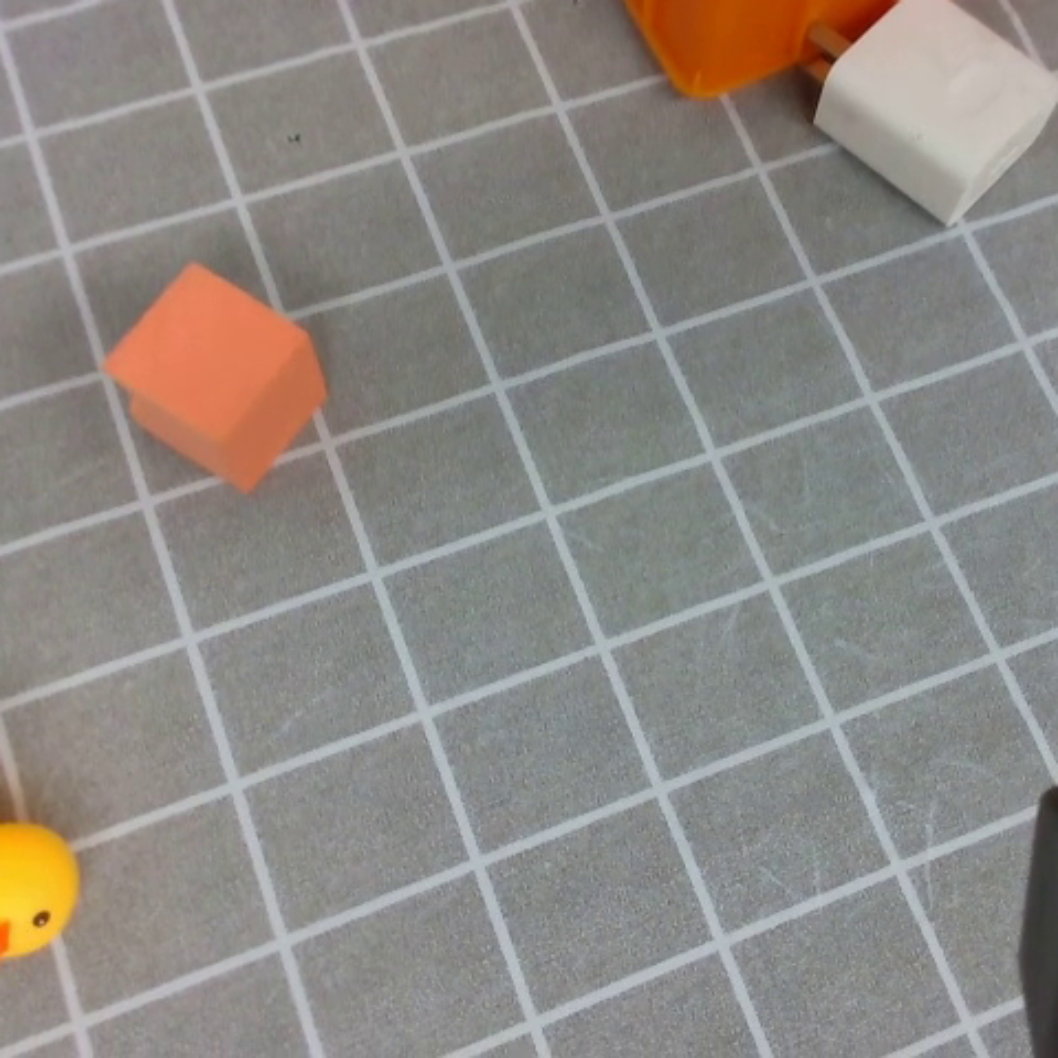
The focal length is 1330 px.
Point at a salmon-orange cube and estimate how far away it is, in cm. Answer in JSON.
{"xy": [221, 375], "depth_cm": 33.1}
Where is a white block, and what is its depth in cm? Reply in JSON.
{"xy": [931, 98], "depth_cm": 40.2}
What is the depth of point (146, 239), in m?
0.390
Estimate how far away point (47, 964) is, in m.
0.331
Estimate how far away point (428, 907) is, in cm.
34.1
